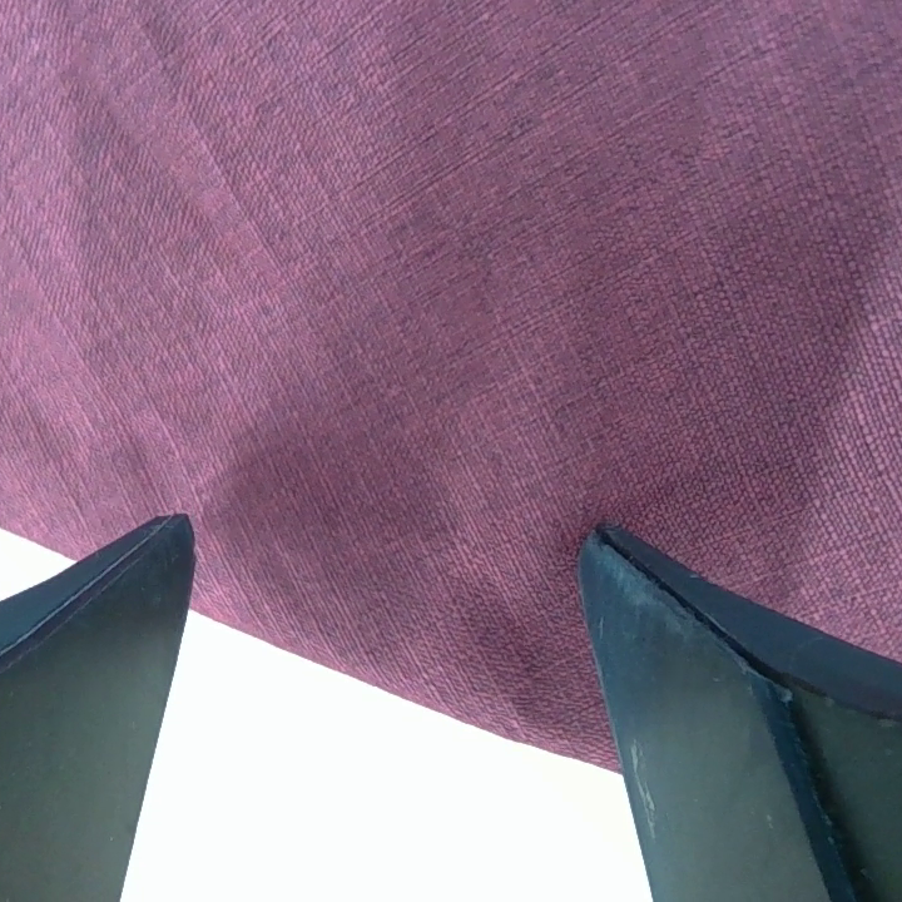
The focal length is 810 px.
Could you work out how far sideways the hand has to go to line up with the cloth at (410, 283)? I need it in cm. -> right 0.4
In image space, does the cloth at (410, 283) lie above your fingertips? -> yes
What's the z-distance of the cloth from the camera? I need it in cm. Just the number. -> 14.1
